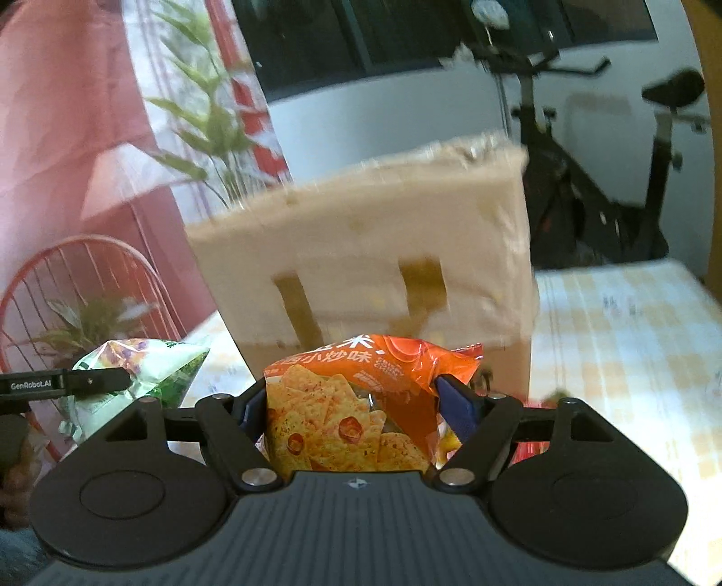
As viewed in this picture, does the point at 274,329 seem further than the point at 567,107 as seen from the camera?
No

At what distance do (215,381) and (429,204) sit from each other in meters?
0.410

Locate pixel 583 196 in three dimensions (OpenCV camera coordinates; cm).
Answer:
(80.9, -36.3, 96.4)

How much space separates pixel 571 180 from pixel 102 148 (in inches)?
54.71

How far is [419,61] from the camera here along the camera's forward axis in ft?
4.241

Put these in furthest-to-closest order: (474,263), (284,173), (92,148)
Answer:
(284,173)
(92,148)
(474,263)

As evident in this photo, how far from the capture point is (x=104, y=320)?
51.1 cm

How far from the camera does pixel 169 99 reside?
58.5 centimetres

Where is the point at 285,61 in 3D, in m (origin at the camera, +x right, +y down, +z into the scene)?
(-0.306, -1.020, 1.160)

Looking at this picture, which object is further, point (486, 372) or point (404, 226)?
point (486, 372)

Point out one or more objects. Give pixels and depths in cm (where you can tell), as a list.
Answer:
- red wire chair (90, 288)
- exercise bike (560, 191): 105.6 cm
- orange chip bag (352, 405): 11.0 cm

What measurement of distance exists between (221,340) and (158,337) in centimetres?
17.9

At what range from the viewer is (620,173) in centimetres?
96.1

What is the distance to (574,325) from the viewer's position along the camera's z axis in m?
0.336

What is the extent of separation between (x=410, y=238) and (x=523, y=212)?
7.3 centimetres

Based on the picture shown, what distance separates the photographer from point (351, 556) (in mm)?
37

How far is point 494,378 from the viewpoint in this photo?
9.50 inches

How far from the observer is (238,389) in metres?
0.425
